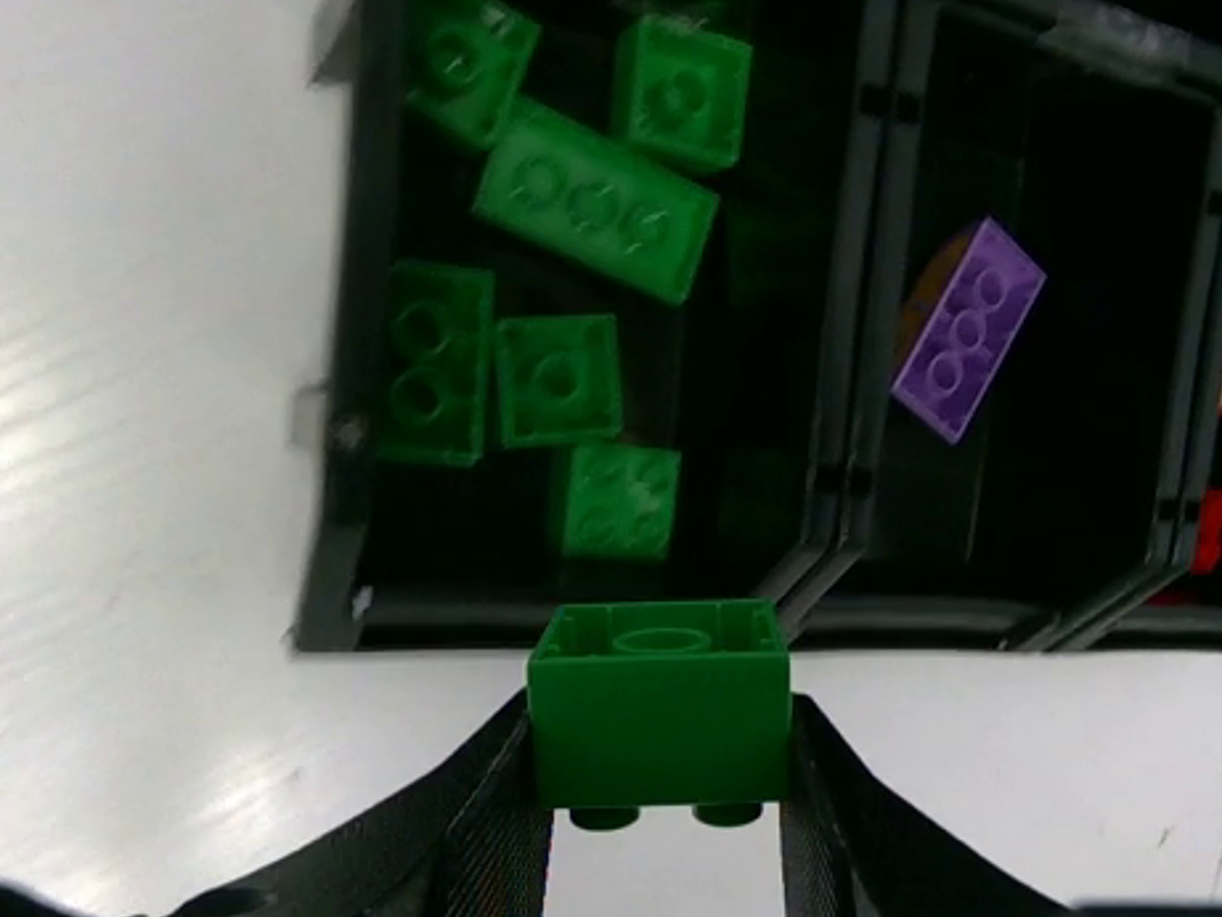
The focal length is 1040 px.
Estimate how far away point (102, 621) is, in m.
0.26
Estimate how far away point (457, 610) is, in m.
0.26
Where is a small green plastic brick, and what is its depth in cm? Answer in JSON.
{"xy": [563, 184], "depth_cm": 26.9}
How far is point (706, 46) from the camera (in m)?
0.27
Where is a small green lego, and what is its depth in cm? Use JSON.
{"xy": [475, 43], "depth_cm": 24.3}
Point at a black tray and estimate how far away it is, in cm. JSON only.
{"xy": [433, 555], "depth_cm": 28.7}
